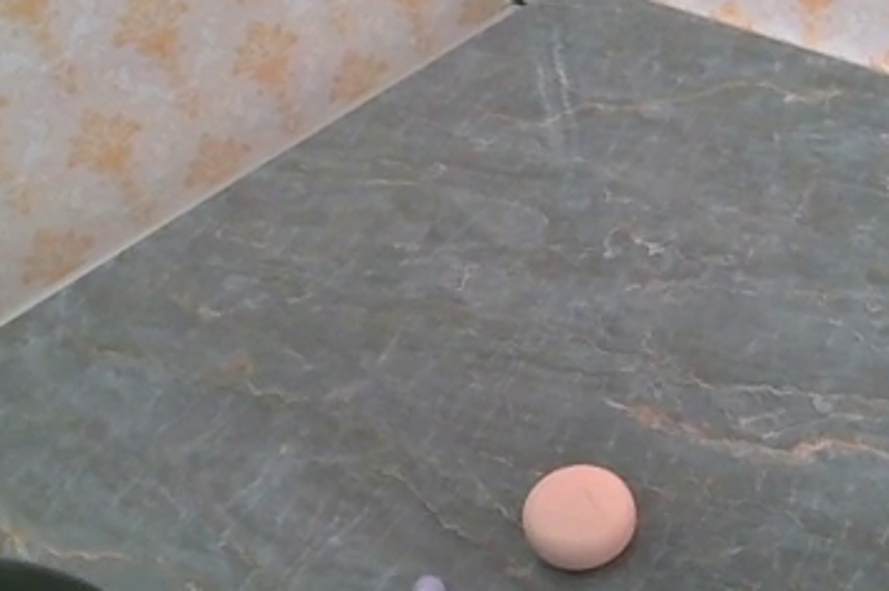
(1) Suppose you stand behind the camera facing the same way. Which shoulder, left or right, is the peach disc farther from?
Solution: Left
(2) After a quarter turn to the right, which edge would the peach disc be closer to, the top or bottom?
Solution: Bottom
